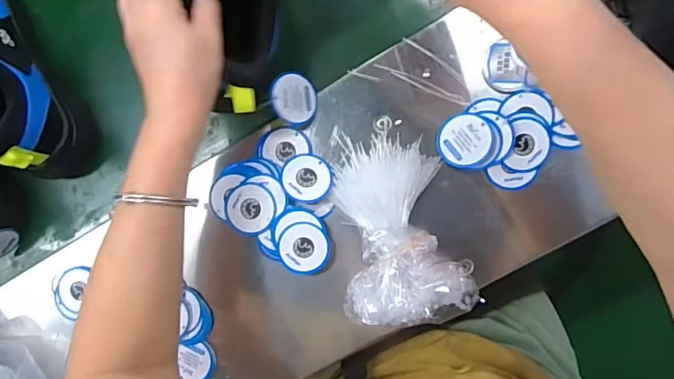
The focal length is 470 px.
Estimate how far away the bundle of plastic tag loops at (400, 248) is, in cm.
43.5
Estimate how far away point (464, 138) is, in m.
0.430
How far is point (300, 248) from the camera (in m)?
0.446
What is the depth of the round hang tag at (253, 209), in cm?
45.4
